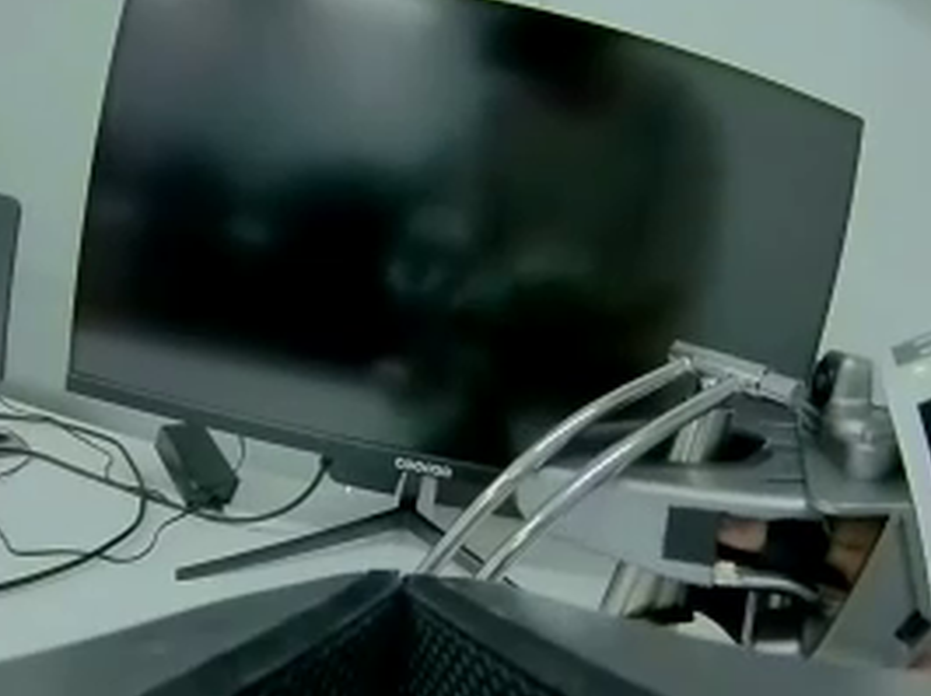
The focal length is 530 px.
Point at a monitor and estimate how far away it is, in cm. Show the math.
Position in the image: (453, 229)
Opposite edges: (425, 456), (501, 0)
Apparent span = √((501 - 425)² + (456 - 0)²) = 462 px
True span ≈ 34.9 cm
Distance from the camera = focal length · true span / apparent span = 530 · 34.9 / 462 = 40.0 cm
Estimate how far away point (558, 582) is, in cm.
43.3
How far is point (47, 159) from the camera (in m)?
0.84
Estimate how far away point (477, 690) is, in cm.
7.9
